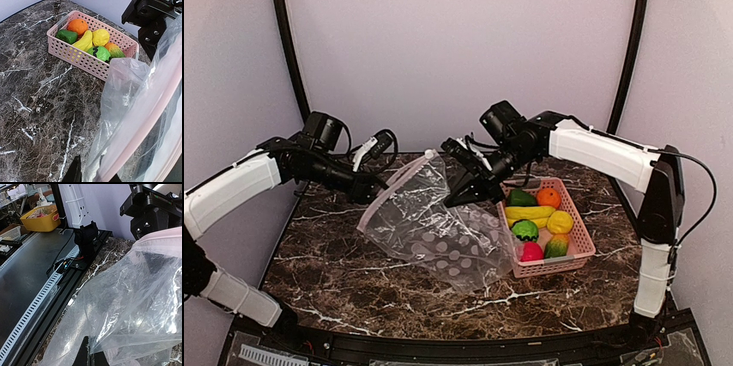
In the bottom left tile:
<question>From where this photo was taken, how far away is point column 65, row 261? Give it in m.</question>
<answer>approx. 0.545 m</answer>
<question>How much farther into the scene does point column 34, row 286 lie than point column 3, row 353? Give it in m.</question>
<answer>approx. 0.175 m</answer>
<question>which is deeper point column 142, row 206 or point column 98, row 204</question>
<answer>point column 98, row 204</answer>
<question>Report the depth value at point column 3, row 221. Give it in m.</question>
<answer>approx. 2.195 m</answer>
